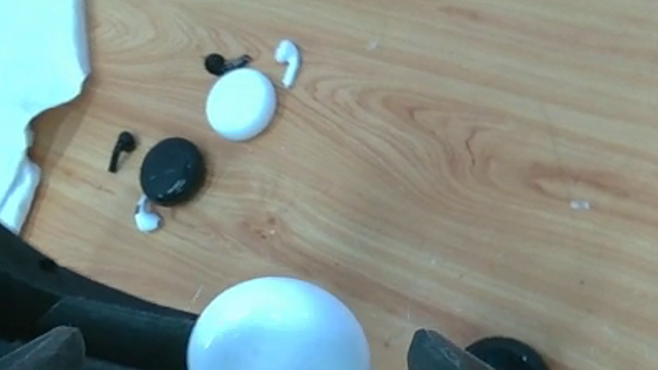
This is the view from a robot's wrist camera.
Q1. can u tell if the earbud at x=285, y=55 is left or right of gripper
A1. Right.

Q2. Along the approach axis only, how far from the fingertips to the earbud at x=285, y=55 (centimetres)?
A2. Roughly 30.2 centimetres ahead of the tips.

